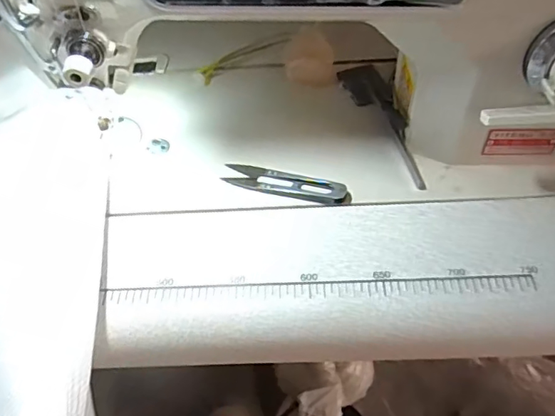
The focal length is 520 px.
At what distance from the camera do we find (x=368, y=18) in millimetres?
341

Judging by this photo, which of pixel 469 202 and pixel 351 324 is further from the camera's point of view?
pixel 469 202

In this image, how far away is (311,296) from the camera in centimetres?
35.3

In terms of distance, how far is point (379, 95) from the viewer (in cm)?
45.2

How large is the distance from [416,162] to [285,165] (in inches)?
4.22

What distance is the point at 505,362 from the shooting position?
2.727ft

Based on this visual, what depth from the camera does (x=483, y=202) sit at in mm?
394

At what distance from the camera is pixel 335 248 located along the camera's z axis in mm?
375

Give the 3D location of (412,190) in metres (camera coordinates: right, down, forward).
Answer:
(0.104, -0.014, 0.407)

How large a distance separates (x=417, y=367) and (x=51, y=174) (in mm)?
695

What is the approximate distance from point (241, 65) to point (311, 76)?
0.075 meters

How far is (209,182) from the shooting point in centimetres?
42.2

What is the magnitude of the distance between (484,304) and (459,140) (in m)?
0.125

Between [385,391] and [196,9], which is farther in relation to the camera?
[385,391]

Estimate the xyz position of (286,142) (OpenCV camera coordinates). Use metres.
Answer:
(0.007, -0.056, 0.446)

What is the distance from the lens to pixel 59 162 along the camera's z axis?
0.418 metres

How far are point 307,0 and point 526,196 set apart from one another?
0.223 m

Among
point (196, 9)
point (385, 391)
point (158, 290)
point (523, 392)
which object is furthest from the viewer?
point (385, 391)

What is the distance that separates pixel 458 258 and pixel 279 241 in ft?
0.414

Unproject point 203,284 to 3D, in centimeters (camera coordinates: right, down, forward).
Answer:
(-5.1, 5.3, 36.2)

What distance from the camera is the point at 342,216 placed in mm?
393

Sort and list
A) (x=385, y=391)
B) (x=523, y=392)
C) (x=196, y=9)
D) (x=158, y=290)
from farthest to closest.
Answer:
(x=385, y=391), (x=523, y=392), (x=158, y=290), (x=196, y=9)
